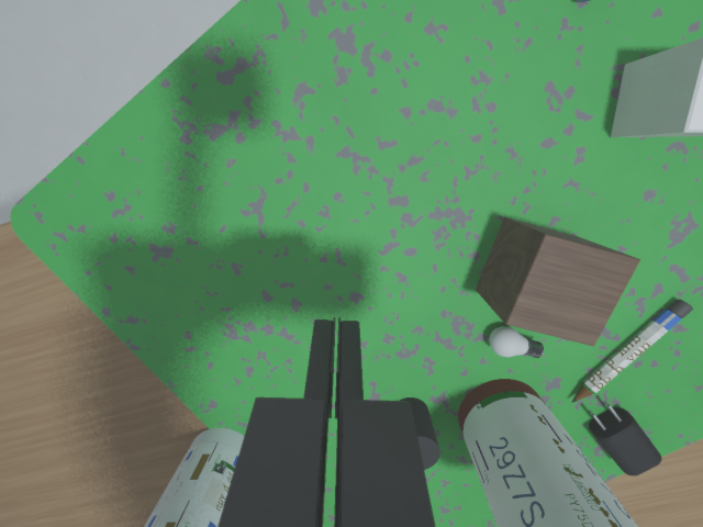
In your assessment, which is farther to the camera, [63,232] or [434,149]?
[63,232]

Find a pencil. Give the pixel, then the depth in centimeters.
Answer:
(634, 348), 24.7 centimeters

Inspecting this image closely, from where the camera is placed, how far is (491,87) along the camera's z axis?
206 millimetres

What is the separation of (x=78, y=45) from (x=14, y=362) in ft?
2.627

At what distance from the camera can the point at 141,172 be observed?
0.739 feet

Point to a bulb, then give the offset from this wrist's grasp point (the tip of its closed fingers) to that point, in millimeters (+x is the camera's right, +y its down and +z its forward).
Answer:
[514,344], offset (116, 27, 106)

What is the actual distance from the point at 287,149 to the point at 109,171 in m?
0.118

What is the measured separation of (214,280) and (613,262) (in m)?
0.244

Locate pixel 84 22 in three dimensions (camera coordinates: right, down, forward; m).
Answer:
(-0.571, -0.515, 0.738)

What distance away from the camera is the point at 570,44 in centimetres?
19.9

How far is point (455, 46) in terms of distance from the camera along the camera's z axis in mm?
201

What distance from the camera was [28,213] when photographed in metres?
0.235

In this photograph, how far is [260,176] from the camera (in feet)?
0.736

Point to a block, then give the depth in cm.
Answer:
(554,281), 18.5 cm

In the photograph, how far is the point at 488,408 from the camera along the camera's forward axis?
24.5 cm

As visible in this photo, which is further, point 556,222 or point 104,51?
point 104,51

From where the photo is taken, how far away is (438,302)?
0.248 metres

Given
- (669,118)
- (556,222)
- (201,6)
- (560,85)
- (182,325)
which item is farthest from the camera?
(201,6)

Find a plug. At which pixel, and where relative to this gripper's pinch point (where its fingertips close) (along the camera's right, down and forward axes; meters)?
(624, 440), offset (0.207, 0.103, 0.127)

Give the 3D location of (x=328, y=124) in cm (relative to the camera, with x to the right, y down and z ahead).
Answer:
(-1.4, -8.6, 21.4)

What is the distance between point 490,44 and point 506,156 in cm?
6.4
